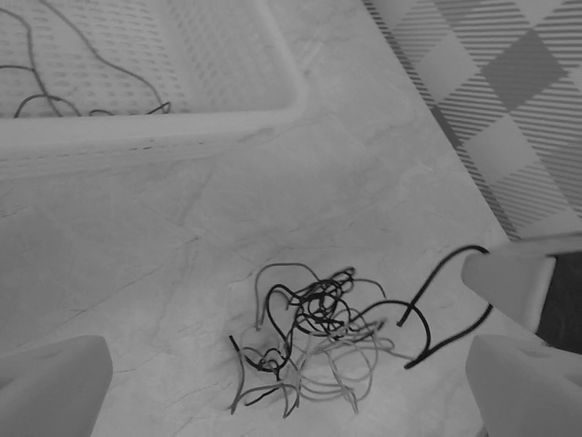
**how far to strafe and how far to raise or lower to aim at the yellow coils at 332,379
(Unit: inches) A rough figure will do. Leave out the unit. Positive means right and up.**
[2, -7]

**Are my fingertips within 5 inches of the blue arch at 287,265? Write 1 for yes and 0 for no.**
0

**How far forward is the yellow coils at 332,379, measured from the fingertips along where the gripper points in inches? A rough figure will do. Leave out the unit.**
6

